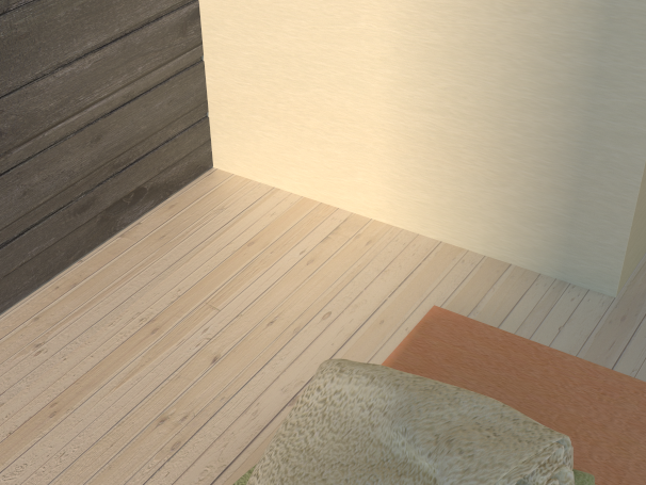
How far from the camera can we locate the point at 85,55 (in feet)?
5.36

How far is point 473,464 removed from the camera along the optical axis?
1064mm

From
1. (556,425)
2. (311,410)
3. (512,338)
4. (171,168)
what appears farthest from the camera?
(171,168)

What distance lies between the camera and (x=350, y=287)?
5.56ft

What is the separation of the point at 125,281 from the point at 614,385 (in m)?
0.85

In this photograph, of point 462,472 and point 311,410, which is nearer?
point 462,472

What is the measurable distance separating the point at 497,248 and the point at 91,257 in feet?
2.49

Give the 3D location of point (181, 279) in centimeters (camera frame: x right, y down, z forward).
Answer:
(-26, 7, 172)

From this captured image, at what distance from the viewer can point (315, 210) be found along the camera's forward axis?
1.91 metres

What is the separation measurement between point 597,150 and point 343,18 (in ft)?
1.61

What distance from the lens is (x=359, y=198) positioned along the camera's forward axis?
1.87 metres

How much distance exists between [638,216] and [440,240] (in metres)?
0.36

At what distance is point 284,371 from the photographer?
151 cm

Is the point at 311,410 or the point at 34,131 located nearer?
the point at 311,410

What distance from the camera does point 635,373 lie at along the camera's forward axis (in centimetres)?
150

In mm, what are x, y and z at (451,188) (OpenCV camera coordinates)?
(232, -98, 1740)

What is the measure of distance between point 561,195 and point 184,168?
30.5 inches

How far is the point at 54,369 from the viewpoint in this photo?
1514 mm

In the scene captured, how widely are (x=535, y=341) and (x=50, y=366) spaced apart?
0.80 metres

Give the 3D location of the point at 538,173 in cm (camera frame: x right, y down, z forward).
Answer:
(36, -12, 163)

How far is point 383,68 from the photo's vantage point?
1.69 meters

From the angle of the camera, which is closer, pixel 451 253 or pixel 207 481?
pixel 207 481

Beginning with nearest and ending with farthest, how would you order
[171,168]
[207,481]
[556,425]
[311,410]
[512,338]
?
1. [311,410]
2. [207,481]
3. [556,425]
4. [512,338]
5. [171,168]
